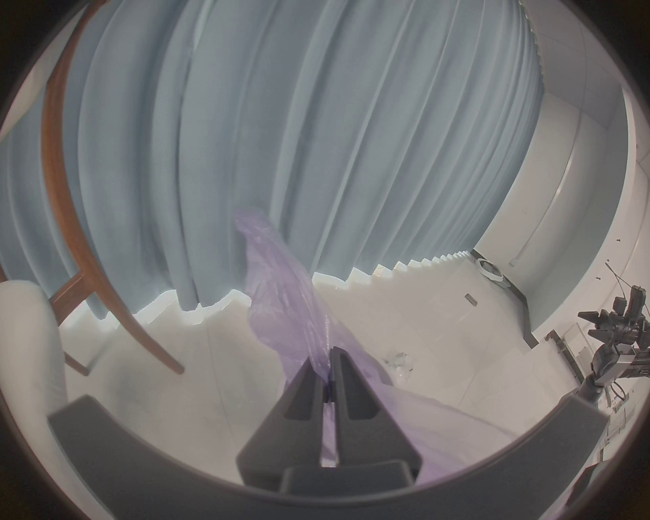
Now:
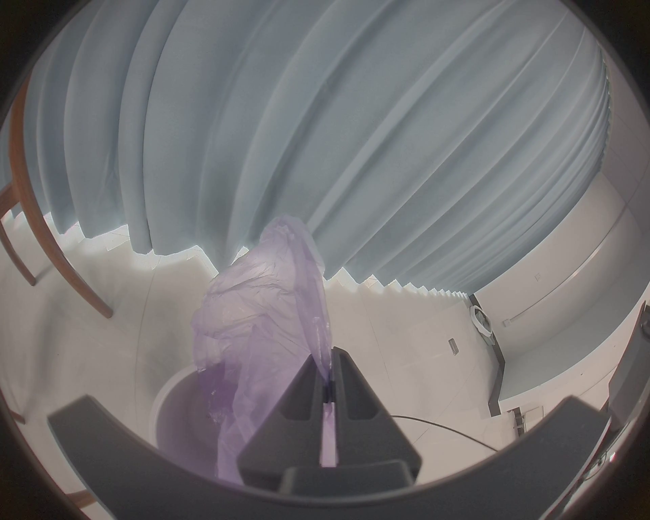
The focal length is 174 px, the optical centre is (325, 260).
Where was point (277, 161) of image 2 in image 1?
[282, 203]
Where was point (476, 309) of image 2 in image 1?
[481, 261]
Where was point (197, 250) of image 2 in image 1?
[235, 293]
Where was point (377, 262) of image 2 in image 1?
[379, 253]
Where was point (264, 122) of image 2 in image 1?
[277, 182]
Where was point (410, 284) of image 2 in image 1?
[412, 261]
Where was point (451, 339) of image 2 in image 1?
[467, 295]
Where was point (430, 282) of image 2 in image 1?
[429, 253]
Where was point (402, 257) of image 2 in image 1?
[397, 241]
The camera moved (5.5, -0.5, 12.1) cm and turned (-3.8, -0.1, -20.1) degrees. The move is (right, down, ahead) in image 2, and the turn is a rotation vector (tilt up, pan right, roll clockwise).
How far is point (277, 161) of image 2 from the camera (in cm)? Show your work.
Match in image 1: (282, 203)
Lens distortion: too large to triangulate
Depth by eye ≈ 36.3 cm
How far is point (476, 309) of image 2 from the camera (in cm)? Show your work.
Match in image 1: (481, 261)
Lens distortion: too large to triangulate
Depth by eye ≈ 163.7 cm
